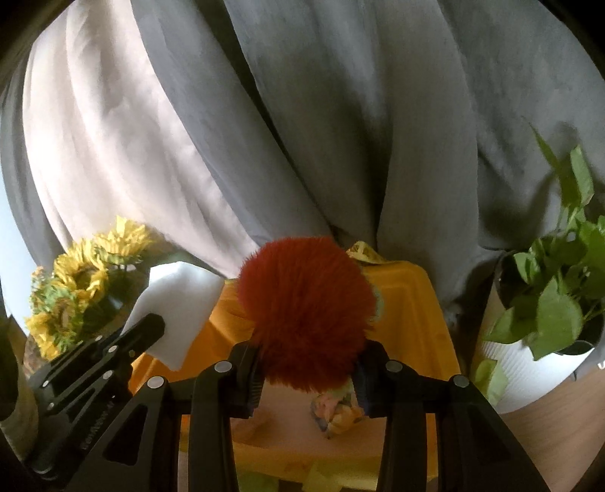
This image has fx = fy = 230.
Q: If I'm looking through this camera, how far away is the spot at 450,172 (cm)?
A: 15.2 centimeters
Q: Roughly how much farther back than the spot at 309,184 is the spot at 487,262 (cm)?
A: 3.5 centimeters
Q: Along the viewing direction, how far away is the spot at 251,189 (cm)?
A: 22.8 centimeters
